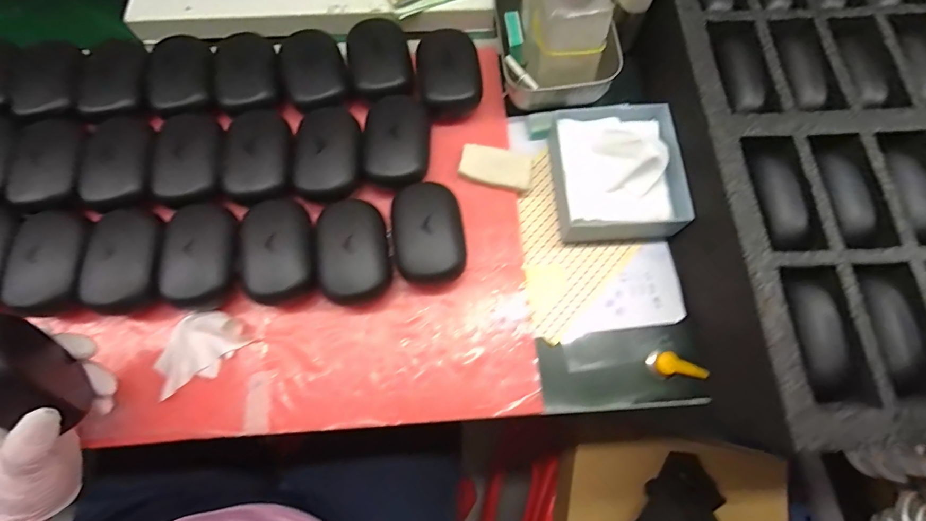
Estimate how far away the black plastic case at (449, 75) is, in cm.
38.4
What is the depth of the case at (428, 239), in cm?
34.4
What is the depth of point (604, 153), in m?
0.336
